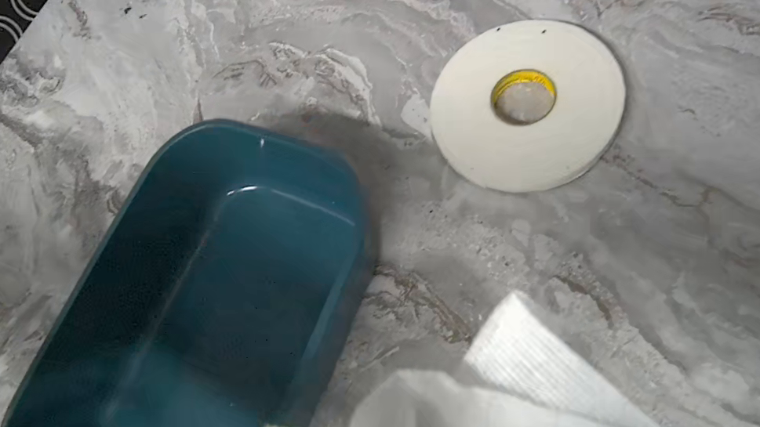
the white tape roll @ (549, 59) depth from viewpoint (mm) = 351
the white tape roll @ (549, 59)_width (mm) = 122
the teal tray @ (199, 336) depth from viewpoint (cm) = 36.0
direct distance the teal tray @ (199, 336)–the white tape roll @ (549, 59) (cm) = 29.4
